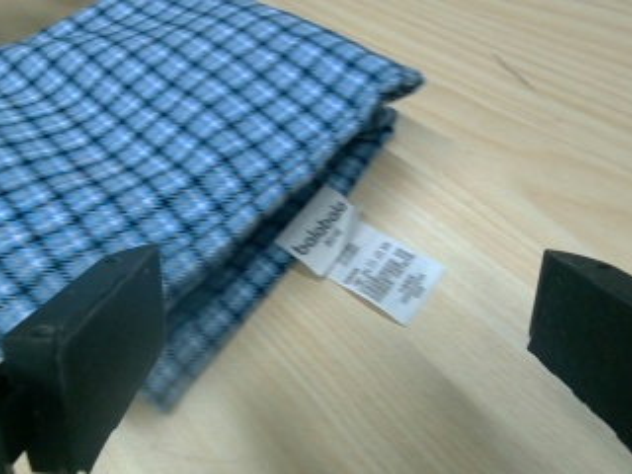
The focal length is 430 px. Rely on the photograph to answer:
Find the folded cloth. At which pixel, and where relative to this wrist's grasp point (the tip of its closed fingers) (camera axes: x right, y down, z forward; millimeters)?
[117,149], offset (-72, -37, 27)

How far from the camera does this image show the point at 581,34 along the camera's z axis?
20.3cm

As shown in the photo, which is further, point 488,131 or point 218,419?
point 488,131

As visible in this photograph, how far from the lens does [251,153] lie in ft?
0.430

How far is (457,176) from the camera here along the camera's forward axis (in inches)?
6.34

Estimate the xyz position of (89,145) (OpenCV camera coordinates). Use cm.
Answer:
(-7.6, -3.1, 14.1)

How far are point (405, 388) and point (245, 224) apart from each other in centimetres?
6.4

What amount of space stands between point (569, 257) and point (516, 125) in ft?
0.352

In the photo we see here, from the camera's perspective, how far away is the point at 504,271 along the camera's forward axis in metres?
0.137

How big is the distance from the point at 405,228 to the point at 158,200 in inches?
3.20

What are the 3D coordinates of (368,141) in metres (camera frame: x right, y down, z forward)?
(0.020, -0.038, 0.169)

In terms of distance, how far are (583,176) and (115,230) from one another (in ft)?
0.524

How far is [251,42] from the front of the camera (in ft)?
0.501

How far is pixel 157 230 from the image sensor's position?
119 millimetres

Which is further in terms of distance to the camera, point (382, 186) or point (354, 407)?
point (382, 186)

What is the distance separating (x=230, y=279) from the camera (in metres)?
0.138

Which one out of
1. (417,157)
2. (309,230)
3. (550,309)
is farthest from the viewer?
(417,157)

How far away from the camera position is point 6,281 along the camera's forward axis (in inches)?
4.29
